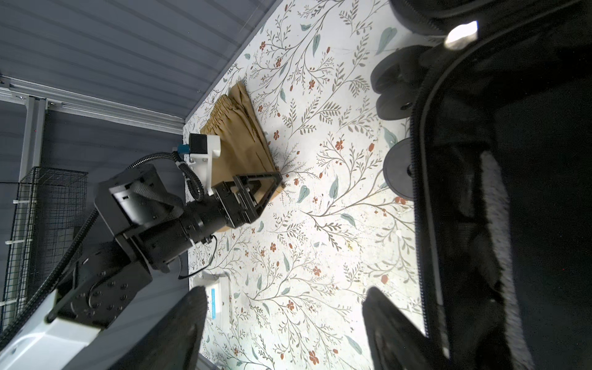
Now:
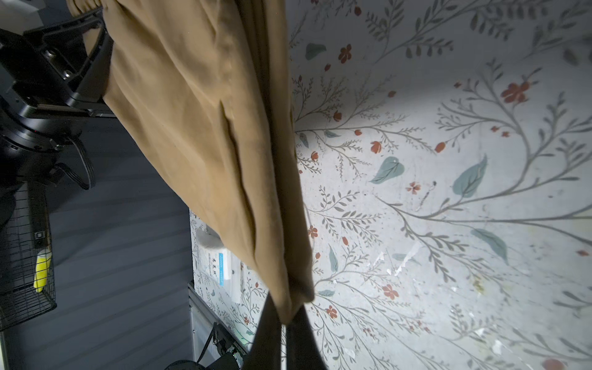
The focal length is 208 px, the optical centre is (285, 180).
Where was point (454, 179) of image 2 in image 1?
[329, 190]
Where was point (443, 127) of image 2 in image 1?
[320, 165]
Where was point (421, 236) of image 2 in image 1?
[323, 227]
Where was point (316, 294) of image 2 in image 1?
[280, 294]
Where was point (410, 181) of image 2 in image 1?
[313, 196]
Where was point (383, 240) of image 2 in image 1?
[308, 237]
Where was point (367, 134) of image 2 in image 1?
[291, 175]
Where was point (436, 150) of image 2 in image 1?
[319, 177]
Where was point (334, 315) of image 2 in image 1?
[292, 307]
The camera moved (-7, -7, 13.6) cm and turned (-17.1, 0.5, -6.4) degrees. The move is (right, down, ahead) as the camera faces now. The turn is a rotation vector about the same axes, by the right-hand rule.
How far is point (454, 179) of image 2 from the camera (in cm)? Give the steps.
In image 1: (329, 190)
Lens distortion: small
Without the rotation = (329, 190) rotated by (17.1, -0.5, 6.4) degrees = (330, 132)
Shift in x = 330 - 454 = -124 px
Pixels from centre = 330 - 285 = 45 px
Depth = (focal length * move right - pixels from centre * move ahead) / shift = (208 * (-7) - 45 * 13.6) / (-124) = (-1456 - 612) / (-124) = -2068 / (-124) = 16.7 cm
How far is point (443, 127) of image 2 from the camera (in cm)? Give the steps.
In image 1: (320, 165)
Lens distortion: small
Without the rotation = (320, 165) rotated by (17.1, -0.5, 6.4) degrees = (326, 104)
Shift in x = 326 - 443 = -117 px
Pixels from centre = 326 - 285 = 41 px
Depth = (focal length * move right - pixels from centre * move ahead) / shift = (208 * (-7) - 41 * 13.6) / (-117) = (-1456 - 557.6) / (-117) = -2013.6 / (-117) = 17.2 cm
